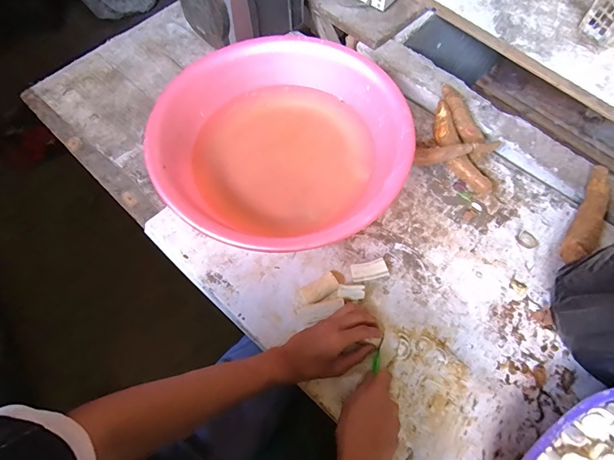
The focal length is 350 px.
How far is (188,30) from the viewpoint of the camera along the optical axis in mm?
837

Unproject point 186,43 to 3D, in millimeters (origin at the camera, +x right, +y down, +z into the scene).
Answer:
(-276, -428, 803)

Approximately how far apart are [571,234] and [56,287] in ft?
4.25

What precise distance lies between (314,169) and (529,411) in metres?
0.49

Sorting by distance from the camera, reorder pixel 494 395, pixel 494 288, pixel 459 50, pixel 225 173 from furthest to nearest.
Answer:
pixel 459 50, pixel 225 173, pixel 494 288, pixel 494 395

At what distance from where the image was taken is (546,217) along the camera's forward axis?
0.61 meters

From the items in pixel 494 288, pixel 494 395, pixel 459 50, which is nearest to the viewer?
pixel 494 395

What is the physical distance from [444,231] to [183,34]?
0.73 metres

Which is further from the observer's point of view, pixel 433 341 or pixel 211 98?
pixel 211 98

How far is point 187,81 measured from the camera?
61.6cm

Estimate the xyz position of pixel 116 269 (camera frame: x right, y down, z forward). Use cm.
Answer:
(-59.8, 12.4, 109.7)

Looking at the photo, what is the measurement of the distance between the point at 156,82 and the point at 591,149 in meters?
1.53

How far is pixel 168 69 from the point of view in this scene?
79.1 centimetres

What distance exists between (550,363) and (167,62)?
0.93 meters

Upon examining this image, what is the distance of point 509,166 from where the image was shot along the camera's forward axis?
658 mm

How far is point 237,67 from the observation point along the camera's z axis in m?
0.65

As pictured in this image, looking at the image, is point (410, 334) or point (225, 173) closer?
point (410, 334)

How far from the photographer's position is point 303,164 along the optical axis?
647mm

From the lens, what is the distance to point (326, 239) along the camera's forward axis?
0.48m

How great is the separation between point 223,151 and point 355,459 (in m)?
0.52

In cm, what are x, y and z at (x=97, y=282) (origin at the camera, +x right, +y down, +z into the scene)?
(-64.8, 16.3, 108.3)

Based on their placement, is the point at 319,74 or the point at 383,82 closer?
the point at 383,82

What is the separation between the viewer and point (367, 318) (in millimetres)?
506
